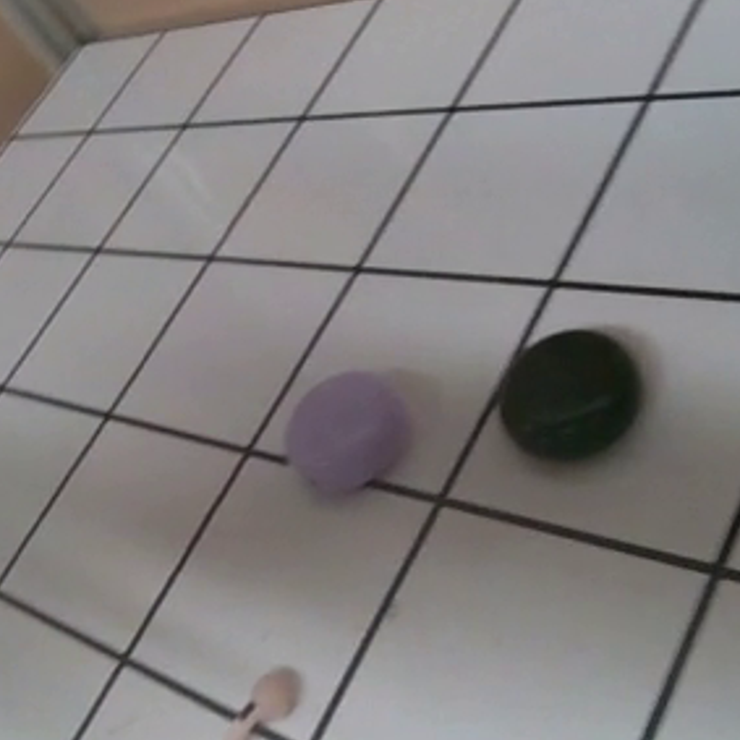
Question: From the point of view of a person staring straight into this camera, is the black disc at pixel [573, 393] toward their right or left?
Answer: left

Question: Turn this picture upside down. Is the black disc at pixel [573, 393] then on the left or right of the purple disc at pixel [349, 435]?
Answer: left

